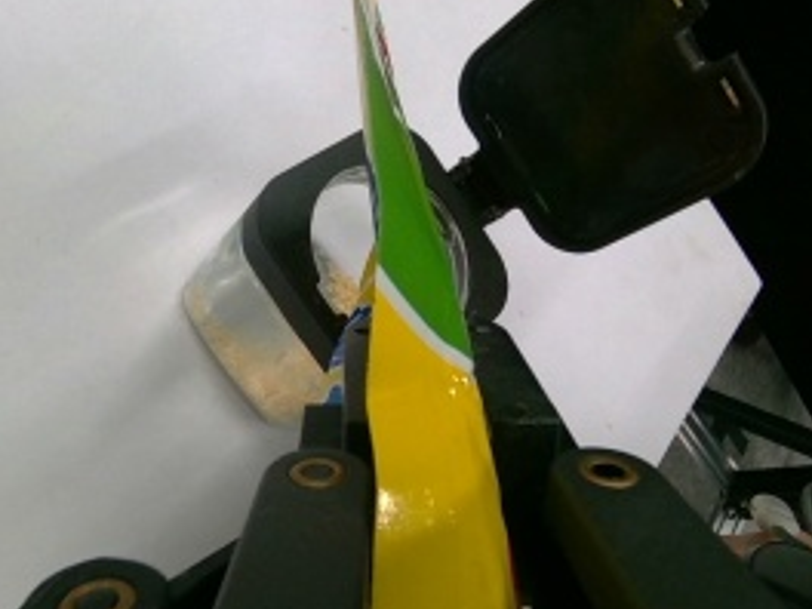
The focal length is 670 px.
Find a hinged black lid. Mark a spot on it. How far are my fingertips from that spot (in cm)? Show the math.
Where the fingertips would meet: pixel (413, 371), depth ≈ 11.2 cm
Hinged black lid: pixel (619, 124), depth ≈ 19.0 cm
Forward = object depth − fingertip depth = 19.0 − 11.2 = 7.8 cm
Right of the fingertips ≈ 6.6 cm
Down from the fingertips ≈ -6.9 cm
Straight-line distance = √(forward² + right² + down²) = √(7.8² + 6.6² + (-6.9)²) = 12.3 cm
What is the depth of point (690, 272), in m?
0.41
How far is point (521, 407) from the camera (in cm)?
8.8
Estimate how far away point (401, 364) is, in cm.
9.0
